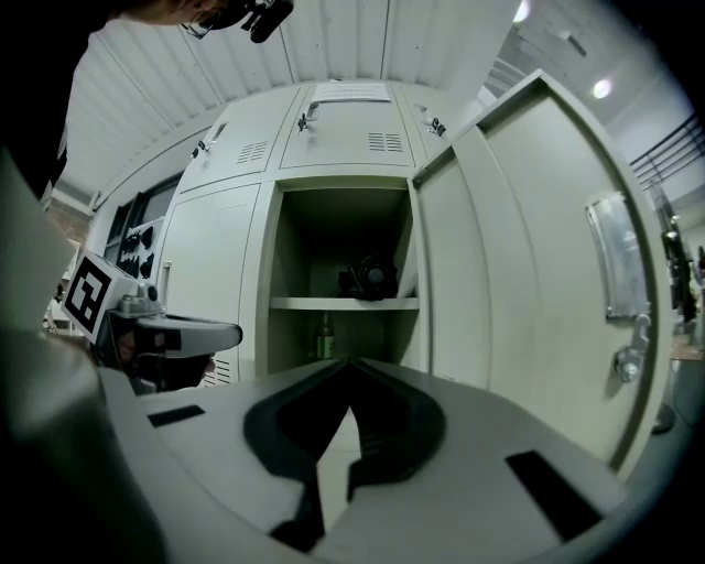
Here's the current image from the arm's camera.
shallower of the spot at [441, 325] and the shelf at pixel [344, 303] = the spot at [441, 325]
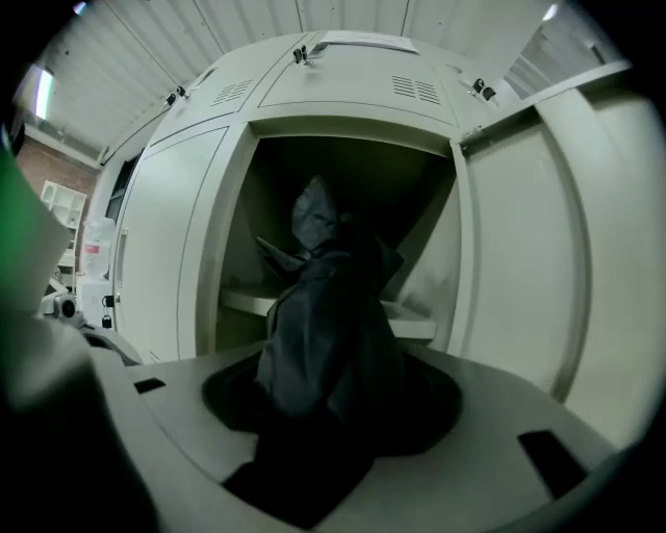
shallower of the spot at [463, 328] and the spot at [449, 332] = the spot at [463, 328]
